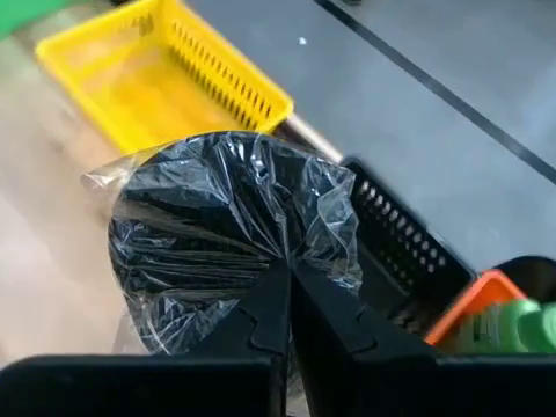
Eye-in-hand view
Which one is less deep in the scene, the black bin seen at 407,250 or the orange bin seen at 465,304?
orange bin
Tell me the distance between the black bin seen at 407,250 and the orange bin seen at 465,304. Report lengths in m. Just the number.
0.053
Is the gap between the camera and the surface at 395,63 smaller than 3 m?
Yep
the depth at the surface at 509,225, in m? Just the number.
1.394
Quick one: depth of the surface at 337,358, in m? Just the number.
0.064
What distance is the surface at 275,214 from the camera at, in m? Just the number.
0.117
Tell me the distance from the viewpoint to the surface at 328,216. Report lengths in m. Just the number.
0.123
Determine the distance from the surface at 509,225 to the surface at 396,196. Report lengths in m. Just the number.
1.375
